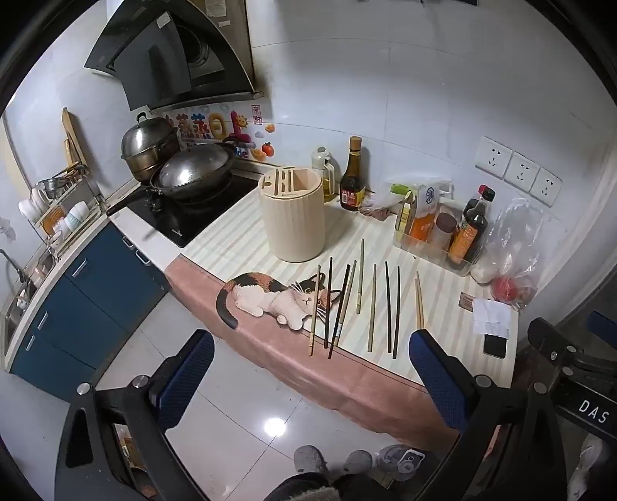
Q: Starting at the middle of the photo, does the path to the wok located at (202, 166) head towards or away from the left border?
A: towards
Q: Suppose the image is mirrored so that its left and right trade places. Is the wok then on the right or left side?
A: right
